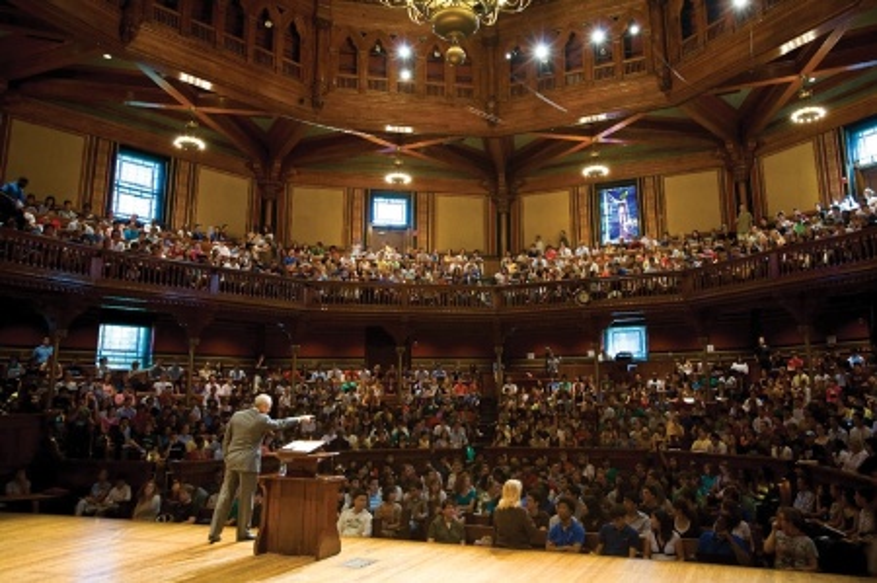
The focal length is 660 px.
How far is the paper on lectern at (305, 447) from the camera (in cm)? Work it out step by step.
Edges: (281, 447), (322, 446)
Real size: about 35.8 cm
Apparent size = sqrt((322 - 281)^2 + (447 - 446)^2) = 41 px
Depth = focal length * real size / apparent size = 660 * 35.8 / 41 = 576.3 cm
